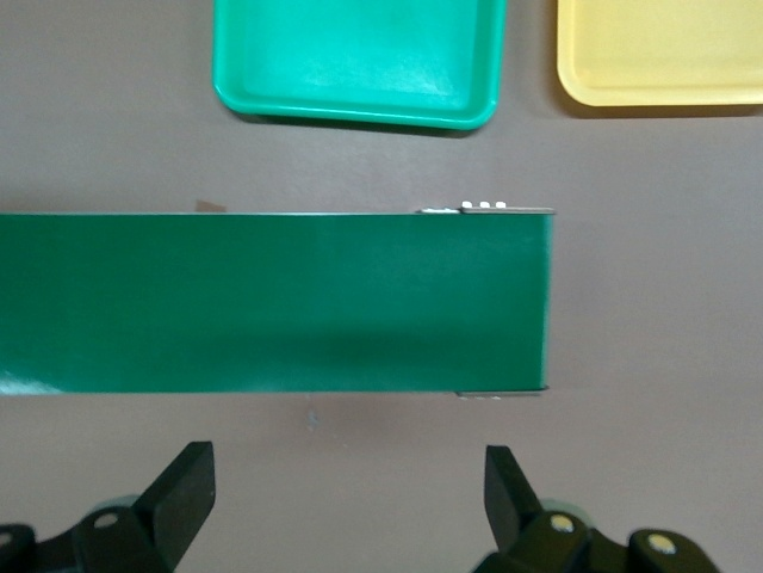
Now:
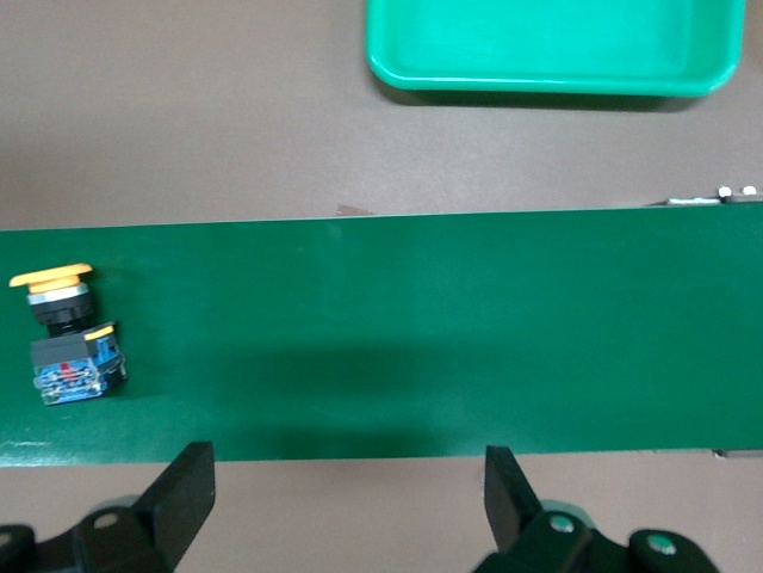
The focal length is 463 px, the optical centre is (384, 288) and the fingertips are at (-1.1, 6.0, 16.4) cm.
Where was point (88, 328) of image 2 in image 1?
out of view
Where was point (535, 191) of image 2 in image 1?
[353, 195]
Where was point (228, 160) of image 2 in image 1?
[107, 160]
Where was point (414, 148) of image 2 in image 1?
[256, 157]
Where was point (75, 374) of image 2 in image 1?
out of view
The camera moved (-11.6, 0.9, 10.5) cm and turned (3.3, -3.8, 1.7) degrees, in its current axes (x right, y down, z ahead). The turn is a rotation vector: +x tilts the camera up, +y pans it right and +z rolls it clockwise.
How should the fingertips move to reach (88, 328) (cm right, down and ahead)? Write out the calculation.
In image 1: out of view, so can't triangulate
Estimated depth ≈ 27.3 cm
Right of the camera ≈ -17.6 cm
Down from the camera ≈ 2.4 cm
Offset = (right, down, depth) − fingertips = (-17.6, 2.4, 27.3) − (-1.1, 6.0, 16.4) = (-16.5, -3.6, 10.9) cm
Would closing now pinch that exact spot? no
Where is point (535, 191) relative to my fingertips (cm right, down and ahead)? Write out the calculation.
In image 1: (353, 195)
Lens distortion: small
Corrected for the turn = (353, 195) rotated by (-3.3, 3.8, -1.7) degrees = (382, 223)
Parallax in x = 382 − 535 = -153 px
Pixels from centre = 382 − 384 = -2 px
Depth = (focal length × move right − pixels from centre × move ahead) / parallax = (463 × (-11.6) − (-2) × 10.5) / (-153) = (-5370.8 − (-21)) / (-153) = -5349.8 / (-153) = 35.0 cm
Right of the camera = (x − centre x) × depth / focal length = (535 − 384) × 35.0 / 463 = 11.4 cm
Down from the camera = (y − centre y) × depth / focal length = (191 − 288) × 35.0 / 463 = -7.3 cm
Offset = (right, down, depth) − fingertips = (11.4, -7.3, 35.0) − (-1.1, 6.0, 16.4) = (12.5, -13.3, 18.6) cm
Would closing now pinch that exact spot? no
